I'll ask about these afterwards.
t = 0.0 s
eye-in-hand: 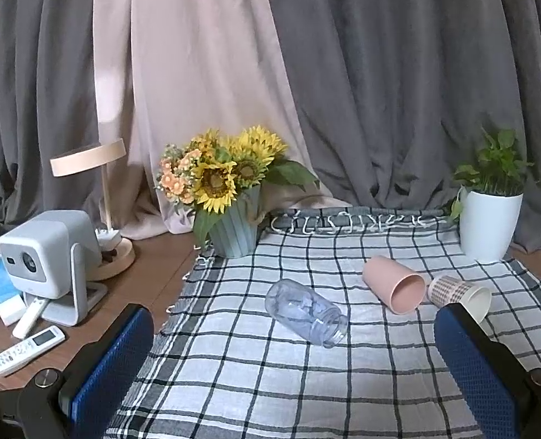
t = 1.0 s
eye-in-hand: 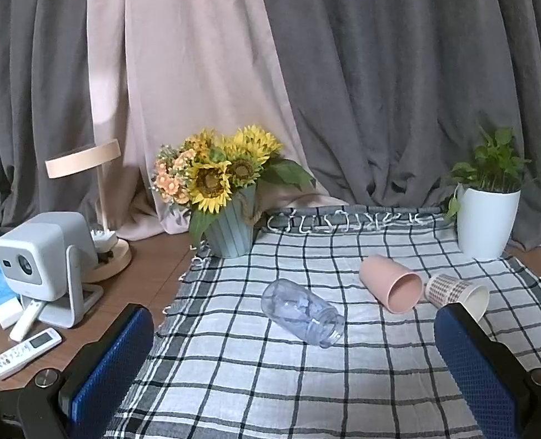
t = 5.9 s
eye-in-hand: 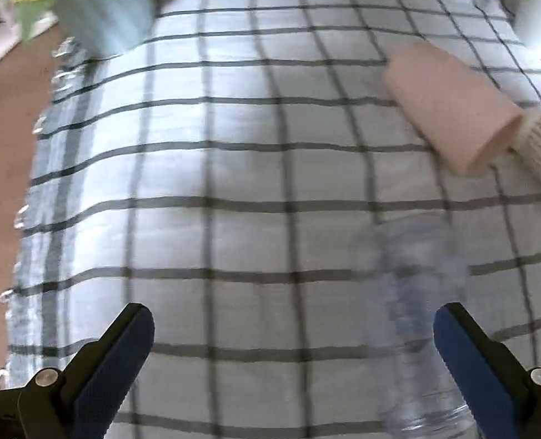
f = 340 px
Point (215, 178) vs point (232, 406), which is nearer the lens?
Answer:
point (232, 406)
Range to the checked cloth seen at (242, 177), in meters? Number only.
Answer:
0.26
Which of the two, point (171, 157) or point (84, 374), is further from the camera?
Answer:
point (171, 157)
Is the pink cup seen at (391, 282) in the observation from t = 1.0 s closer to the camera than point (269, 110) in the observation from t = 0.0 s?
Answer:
Yep.
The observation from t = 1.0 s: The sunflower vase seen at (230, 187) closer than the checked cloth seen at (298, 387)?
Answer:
Nope.
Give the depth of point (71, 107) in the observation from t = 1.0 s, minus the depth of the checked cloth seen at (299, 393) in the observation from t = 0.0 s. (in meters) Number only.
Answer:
0.39
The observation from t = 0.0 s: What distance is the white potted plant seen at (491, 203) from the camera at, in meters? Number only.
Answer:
0.56
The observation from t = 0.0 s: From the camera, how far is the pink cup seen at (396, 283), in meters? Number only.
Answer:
0.50
